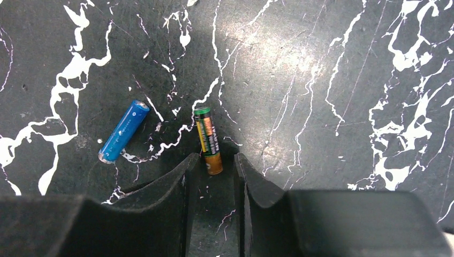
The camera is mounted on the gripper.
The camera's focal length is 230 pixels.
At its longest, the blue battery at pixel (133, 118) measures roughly 4.4 centimetres.
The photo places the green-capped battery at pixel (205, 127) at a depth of 13.9 centimetres.
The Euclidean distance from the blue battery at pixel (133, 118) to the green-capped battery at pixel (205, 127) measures 4.2 centimetres.
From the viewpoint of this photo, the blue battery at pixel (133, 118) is 13.2 centimetres away.
